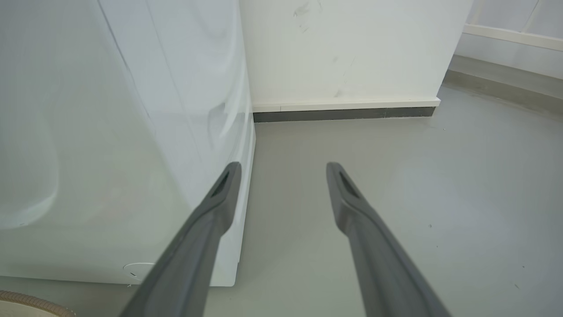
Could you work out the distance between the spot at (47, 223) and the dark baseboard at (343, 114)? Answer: 833 mm
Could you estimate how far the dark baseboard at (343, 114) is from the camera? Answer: 845 mm
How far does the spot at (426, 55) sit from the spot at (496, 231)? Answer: 562 mm
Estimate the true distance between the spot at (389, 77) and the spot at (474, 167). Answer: 392 mm
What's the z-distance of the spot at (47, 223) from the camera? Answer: 258 mm
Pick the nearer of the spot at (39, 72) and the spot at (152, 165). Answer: the spot at (39, 72)
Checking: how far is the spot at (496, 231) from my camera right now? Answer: 479 mm
